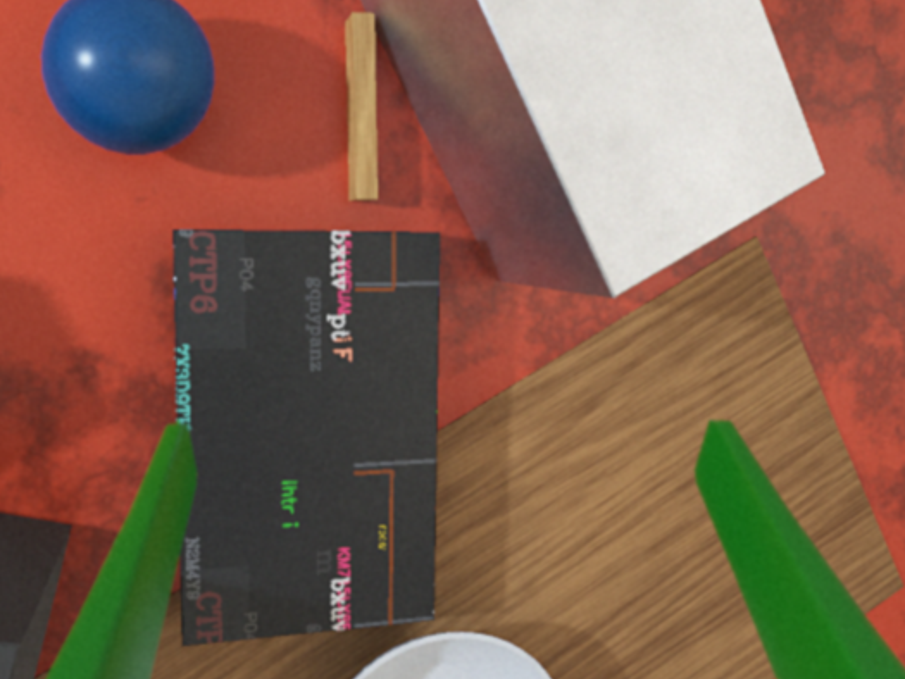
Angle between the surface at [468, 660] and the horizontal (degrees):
37
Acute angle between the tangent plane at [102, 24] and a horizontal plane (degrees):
22
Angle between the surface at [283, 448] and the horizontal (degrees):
0
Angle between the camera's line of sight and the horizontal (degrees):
71
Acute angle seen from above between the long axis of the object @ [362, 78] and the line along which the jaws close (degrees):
89
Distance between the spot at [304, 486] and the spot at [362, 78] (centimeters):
16
